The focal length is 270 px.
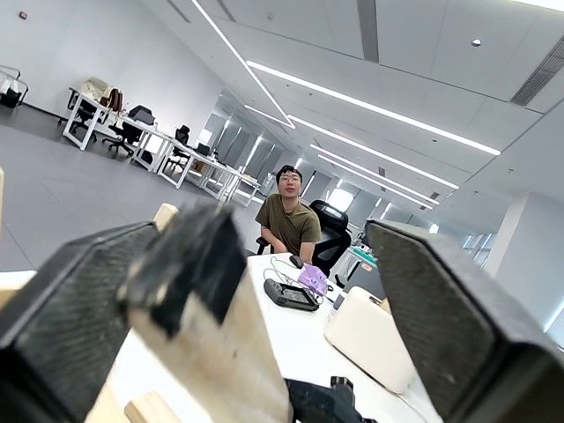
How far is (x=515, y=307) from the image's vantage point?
0.198 ft

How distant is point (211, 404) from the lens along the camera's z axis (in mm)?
104

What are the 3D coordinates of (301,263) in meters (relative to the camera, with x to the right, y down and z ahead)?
(0.106, 0.196, 1.242)

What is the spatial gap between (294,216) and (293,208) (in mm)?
55

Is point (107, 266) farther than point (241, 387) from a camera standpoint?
No

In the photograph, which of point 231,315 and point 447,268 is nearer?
point 447,268

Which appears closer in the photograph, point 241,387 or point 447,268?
point 447,268

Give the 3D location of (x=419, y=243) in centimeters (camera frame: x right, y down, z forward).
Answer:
(3.8, 0.6, 7.2)

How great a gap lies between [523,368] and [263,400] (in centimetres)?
11.7

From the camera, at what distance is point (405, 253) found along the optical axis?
77 millimetres

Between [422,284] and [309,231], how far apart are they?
1.639 m

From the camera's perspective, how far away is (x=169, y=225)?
72mm

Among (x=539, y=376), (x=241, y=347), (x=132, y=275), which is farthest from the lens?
(x=241, y=347)

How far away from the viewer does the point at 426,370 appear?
0.246 feet

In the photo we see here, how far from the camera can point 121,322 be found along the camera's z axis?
0.255 ft

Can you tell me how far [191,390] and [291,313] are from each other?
755mm

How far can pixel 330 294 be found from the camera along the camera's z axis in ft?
3.750

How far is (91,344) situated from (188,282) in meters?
0.028

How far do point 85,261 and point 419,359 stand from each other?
94 millimetres

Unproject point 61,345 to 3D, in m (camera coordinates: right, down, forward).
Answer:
(-0.048, 0.027, 0.058)

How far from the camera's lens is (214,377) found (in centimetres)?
9.4

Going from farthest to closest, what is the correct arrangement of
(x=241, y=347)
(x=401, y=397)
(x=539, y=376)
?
(x=401, y=397) > (x=241, y=347) > (x=539, y=376)

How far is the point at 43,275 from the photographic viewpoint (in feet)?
0.200
